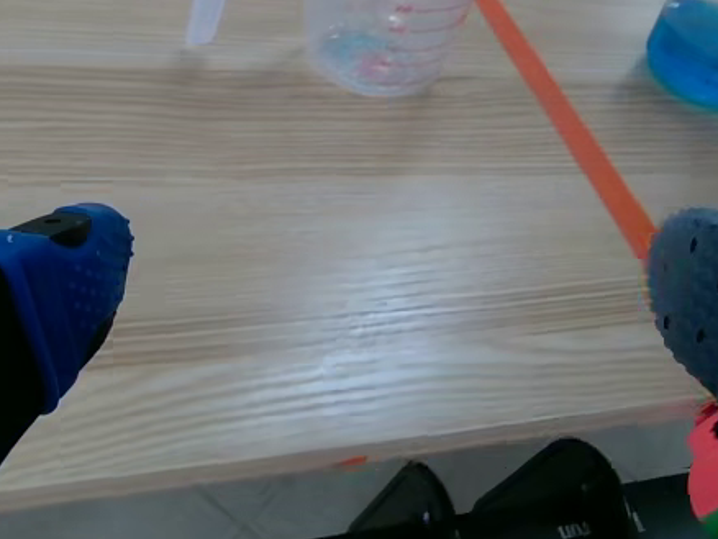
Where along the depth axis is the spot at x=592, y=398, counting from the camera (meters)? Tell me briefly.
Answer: The spot at x=592, y=398 sits 0.240 m from the camera.
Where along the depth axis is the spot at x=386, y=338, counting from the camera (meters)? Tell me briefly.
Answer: The spot at x=386, y=338 sits 0.237 m from the camera.
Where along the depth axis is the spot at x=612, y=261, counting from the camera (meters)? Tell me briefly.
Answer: The spot at x=612, y=261 sits 0.290 m from the camera.
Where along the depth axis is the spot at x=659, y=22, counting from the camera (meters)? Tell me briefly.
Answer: The spot at x=659, y=22 sits 0.391 m from the camera.
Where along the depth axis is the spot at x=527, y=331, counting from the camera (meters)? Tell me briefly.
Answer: The spot at x=527, y=331 sits 0.254 m from the camera.
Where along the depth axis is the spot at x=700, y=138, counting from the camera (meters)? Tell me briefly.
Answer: The spot at x=700, y=138 sits 0.369 m from the camera.
